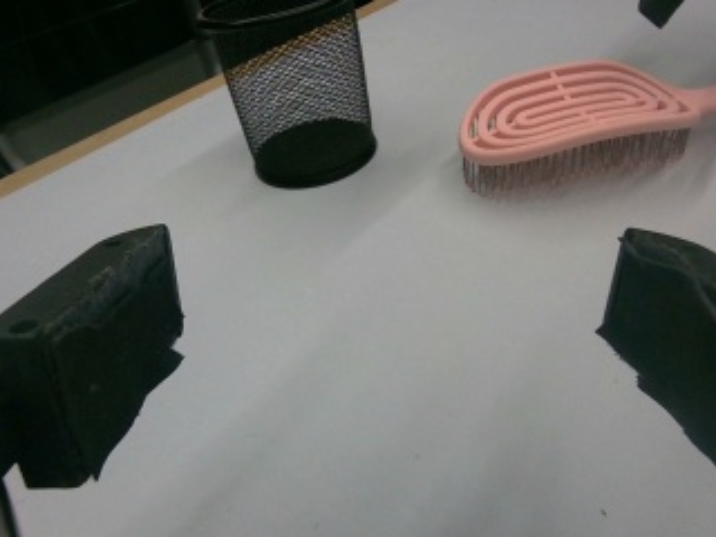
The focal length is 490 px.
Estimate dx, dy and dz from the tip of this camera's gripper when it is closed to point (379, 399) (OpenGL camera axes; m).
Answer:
(0.003, -0.053, -0.070)

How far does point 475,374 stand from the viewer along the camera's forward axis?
0.179m

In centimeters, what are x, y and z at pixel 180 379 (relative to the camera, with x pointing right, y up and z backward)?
(-7.4, -4.6, -20.1)

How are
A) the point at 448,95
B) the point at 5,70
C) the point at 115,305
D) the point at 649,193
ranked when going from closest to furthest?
the point at 115,305, the point at 649,193, the point at 448,95, the point at 5,70

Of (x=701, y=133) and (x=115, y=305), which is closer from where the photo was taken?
(x=115, y=305)

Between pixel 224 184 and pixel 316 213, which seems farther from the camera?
pixel 224 184

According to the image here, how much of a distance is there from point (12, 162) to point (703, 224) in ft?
5.662

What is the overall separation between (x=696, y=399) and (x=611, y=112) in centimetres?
21.0

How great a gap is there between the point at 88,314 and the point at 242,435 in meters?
0.118

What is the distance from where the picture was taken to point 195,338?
0.715 feet

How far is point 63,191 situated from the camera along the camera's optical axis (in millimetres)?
362

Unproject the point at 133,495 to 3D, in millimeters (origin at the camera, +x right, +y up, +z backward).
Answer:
(-77, -77, -165)

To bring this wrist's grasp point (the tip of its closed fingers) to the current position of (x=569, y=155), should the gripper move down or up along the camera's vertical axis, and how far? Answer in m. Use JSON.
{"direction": "up", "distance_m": 0.054}

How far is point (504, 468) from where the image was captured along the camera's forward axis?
0.150m

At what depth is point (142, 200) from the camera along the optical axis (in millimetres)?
330

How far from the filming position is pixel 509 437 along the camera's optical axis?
0.158 meters

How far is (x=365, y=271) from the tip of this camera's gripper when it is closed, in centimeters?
12.6

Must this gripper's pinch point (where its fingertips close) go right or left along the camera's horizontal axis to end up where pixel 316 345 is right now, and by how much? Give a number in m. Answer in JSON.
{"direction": "left", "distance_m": 0.022}

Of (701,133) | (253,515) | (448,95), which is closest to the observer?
(253,515)

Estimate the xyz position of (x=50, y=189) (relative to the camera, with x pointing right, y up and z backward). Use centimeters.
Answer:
(-23.6, 6.1, -37.1)

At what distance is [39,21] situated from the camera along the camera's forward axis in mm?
1457

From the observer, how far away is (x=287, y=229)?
273 mm

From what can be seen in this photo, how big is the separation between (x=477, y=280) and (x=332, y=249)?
0.253ft

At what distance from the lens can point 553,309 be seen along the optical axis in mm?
196

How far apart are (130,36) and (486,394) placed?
1926mm

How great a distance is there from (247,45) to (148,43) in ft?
5.838

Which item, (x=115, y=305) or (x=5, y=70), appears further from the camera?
(x=5, y=70)
